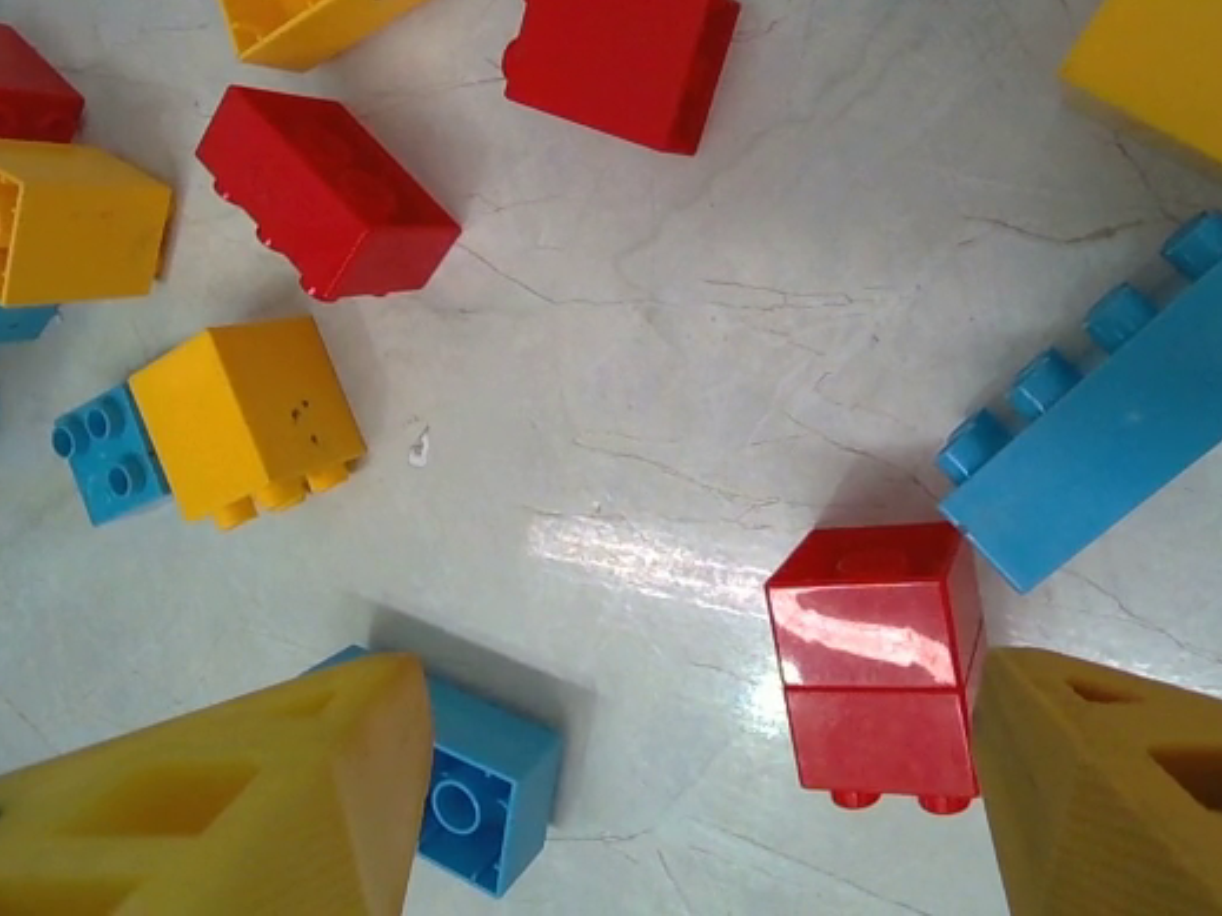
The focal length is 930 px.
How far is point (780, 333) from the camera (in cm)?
18.7
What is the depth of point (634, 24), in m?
0.175
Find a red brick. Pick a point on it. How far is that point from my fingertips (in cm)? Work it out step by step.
Where the fingertips would meet: at (698, 703), depth ≈ 9.3 cm
Red brick: at (877, 658), depth ≈ 15.5 cm
Ahead = object depth - fingertip depth = 15.5 - 9.3 = 6.2 cm
Right of the fingertips ≈ 3.1 cm
Down from the fingertips ≈ 1.6 cm
Straight-line distance = √(ahead² + right² + down²) = √(6.2² + 3.1² + 1.6²) = 7.1 cm
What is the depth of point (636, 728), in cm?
21.4
